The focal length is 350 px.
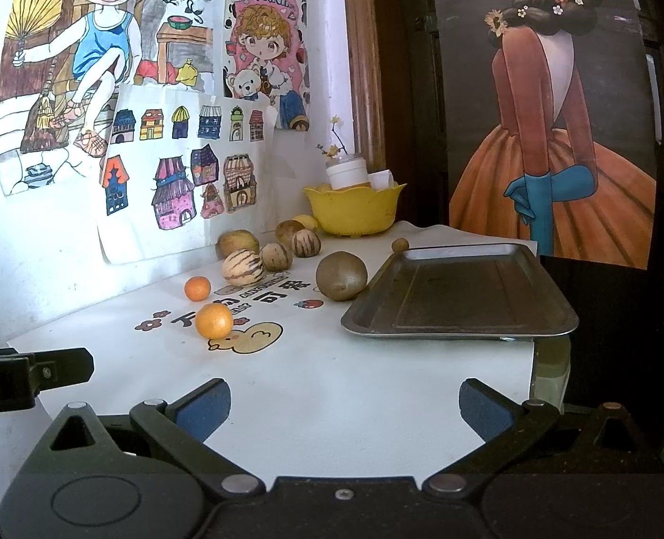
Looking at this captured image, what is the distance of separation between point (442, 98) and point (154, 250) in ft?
2.696

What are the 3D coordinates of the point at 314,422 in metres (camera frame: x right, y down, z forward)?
(-0.011, 0.090, 0.196)

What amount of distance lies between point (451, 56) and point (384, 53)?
217mm

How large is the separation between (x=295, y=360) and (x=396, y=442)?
11.7 cm

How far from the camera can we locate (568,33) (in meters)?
0.612

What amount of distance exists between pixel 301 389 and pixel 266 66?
0.650 m

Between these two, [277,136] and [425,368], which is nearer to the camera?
[425,368]

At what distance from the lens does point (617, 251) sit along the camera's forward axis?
2.329 ft

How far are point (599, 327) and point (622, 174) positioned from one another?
434mm

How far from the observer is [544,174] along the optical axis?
0.779 m

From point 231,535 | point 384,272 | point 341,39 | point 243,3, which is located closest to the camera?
point 231,535

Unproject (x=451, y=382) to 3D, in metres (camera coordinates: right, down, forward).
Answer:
(0.081, 0.076, 0.221)

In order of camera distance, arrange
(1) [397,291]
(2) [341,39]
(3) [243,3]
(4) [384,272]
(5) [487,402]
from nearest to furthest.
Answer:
1. (5) [487,402]
2. (1) [397,291]
3. (4) [384,272]
4. (3) [243,3]
5. (2) [341,39]

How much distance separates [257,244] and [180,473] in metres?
0.541

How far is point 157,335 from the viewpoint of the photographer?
0.322 metres

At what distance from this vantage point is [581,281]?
0.786 m

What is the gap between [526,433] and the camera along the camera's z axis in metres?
0.065

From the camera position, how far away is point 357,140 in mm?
808

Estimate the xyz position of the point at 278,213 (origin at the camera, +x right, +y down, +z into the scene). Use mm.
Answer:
(-109, -114, 714)

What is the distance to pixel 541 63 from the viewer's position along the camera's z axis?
687 mm

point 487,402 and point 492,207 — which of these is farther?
point 492,207

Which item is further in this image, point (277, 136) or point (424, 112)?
point (424, 112)

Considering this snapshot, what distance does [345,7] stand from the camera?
0.722m
